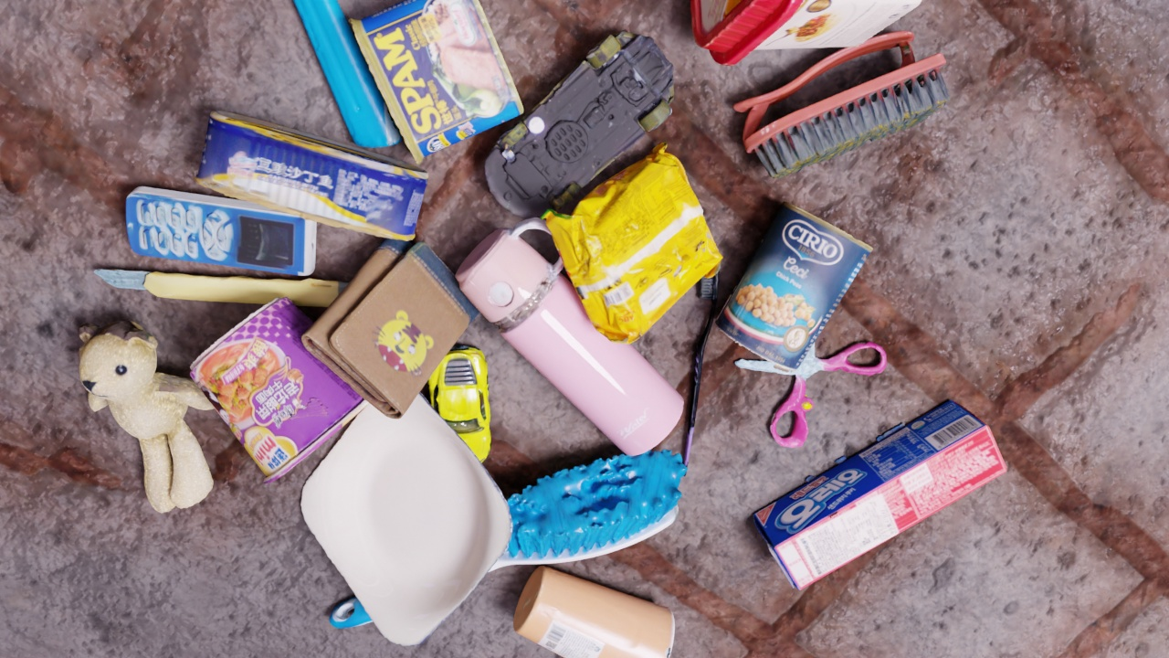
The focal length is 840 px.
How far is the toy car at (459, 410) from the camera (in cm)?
66.2
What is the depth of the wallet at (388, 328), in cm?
59.6
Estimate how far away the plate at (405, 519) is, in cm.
64.8
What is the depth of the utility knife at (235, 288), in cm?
61.3
